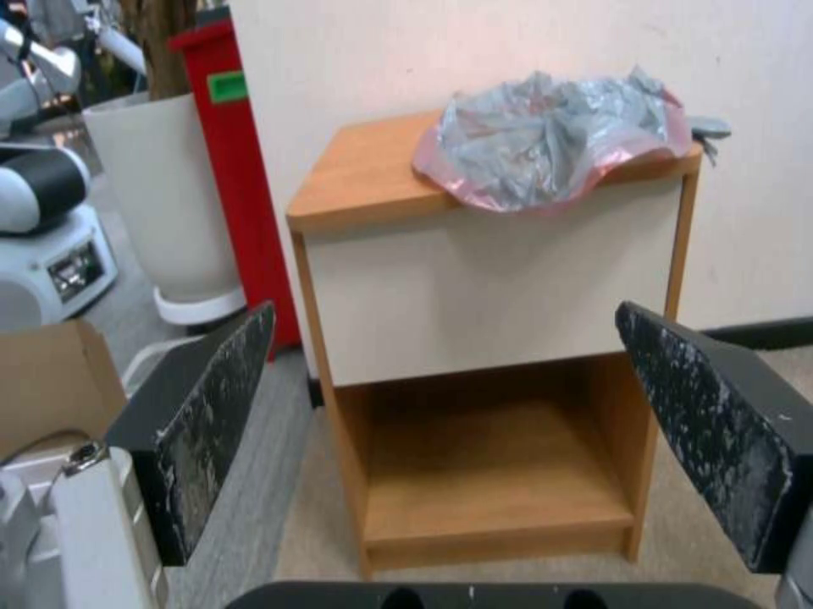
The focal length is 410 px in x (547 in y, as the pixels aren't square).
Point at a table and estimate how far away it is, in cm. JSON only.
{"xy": [373, 169], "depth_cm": 46.5}
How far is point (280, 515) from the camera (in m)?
0.709
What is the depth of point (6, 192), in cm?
119.0
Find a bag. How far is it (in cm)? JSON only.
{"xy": [551, 136], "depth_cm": 38.9}
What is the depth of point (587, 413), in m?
0.685
